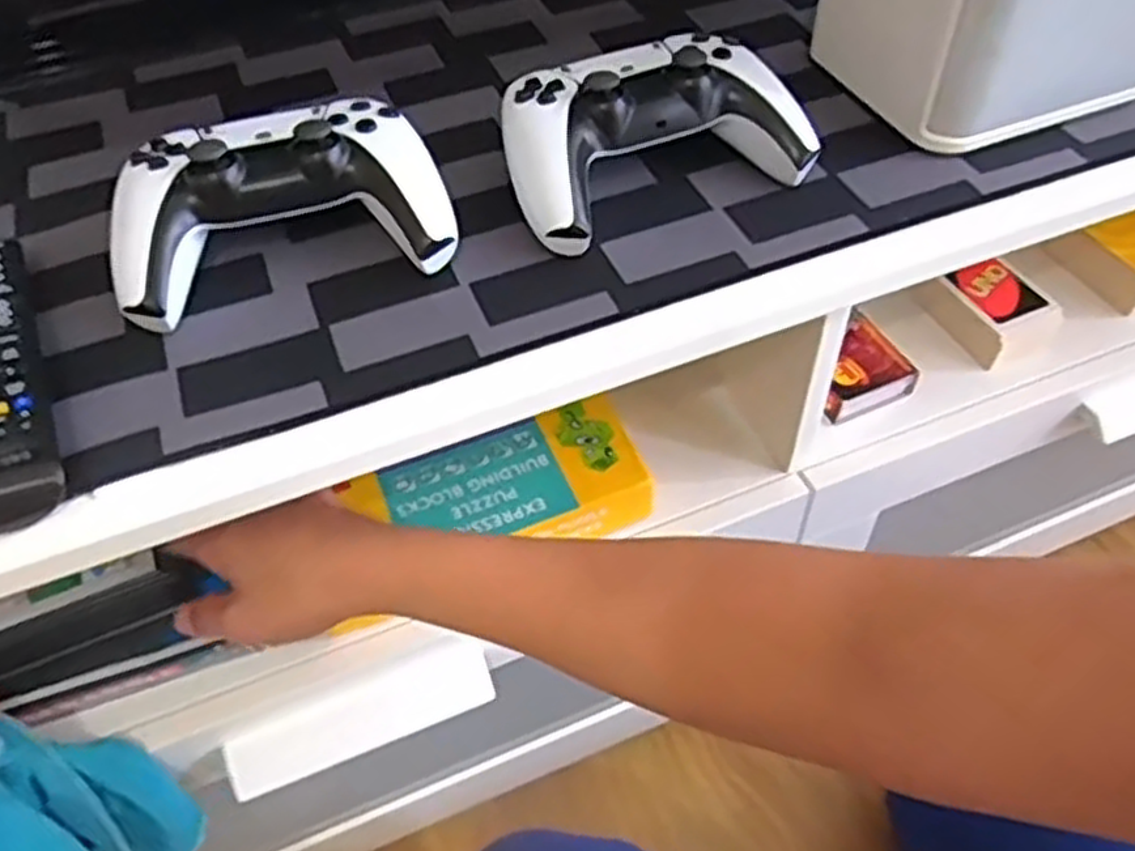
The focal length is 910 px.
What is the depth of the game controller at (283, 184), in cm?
43.9
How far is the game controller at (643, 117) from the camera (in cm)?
47.1
